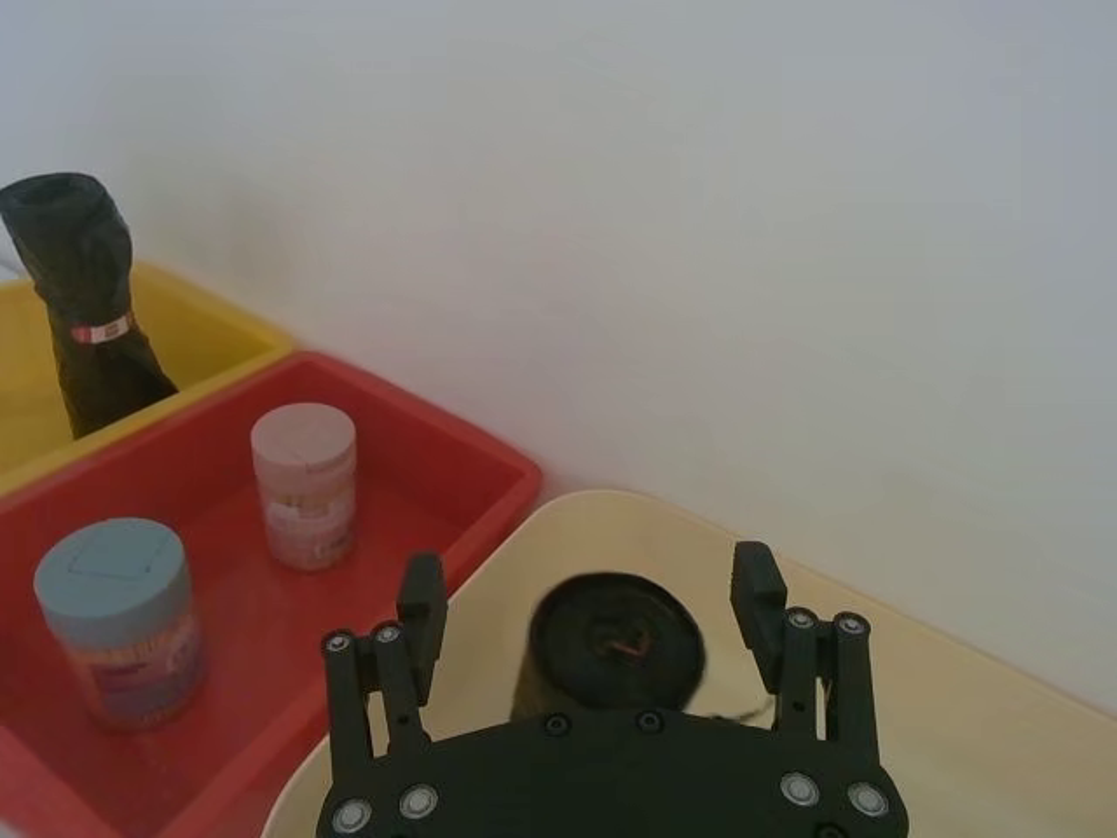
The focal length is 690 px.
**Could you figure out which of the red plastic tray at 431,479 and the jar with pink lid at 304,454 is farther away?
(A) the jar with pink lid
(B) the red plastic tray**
B

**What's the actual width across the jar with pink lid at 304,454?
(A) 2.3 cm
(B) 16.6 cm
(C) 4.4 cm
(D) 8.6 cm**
C

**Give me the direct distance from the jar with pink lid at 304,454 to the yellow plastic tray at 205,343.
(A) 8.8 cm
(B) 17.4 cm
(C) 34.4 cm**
B

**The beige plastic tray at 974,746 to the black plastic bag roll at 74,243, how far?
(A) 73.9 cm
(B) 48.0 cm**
B

